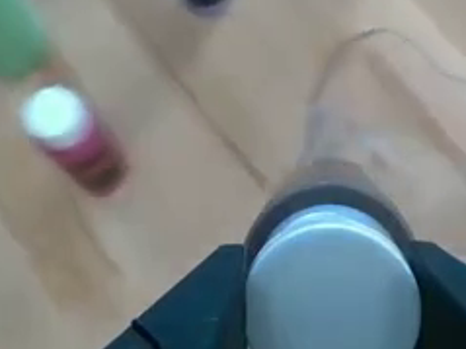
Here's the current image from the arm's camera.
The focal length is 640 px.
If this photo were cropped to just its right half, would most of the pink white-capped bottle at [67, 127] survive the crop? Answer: no
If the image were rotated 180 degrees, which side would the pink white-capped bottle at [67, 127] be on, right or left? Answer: right
